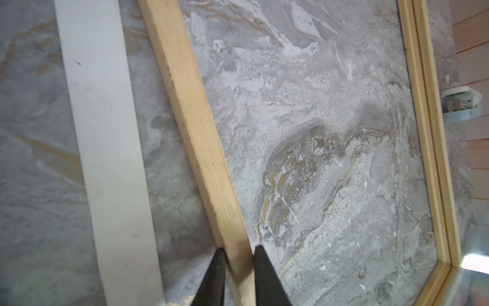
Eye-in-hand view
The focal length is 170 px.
(1) Given the wrist camera frame, should the end effector be moved up or down to point directly at the wood strip located at (162, 13)?
Solution: up
(2) How far forward is the wood strip located at (162, 13), measured from the fingertips along where the gripper points? [metres] Just the number.
Solution: 0.048
(3) Give the lateral move that would center the gripper on the wood strip located at (162, 13). [metres] Just the number. Positive means right.
Solution: -0.038
